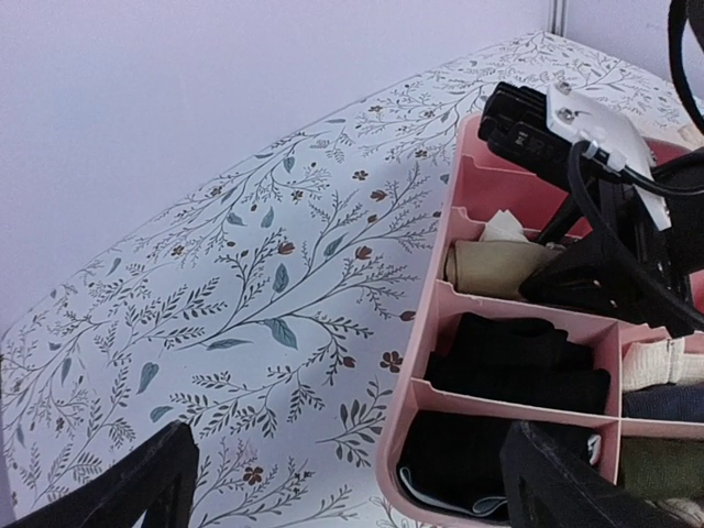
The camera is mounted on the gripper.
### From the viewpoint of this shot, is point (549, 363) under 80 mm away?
no

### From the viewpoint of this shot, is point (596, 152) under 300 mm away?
yes

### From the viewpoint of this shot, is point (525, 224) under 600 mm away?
yes

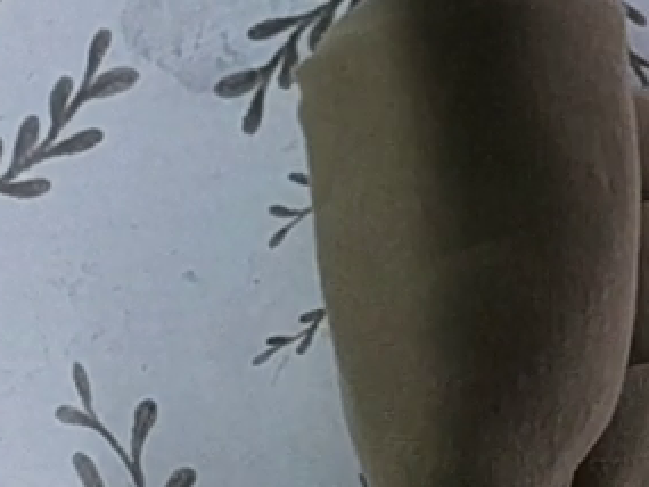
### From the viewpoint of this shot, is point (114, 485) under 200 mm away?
yes

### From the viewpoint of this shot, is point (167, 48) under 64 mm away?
no

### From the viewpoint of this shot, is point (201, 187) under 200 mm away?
yes

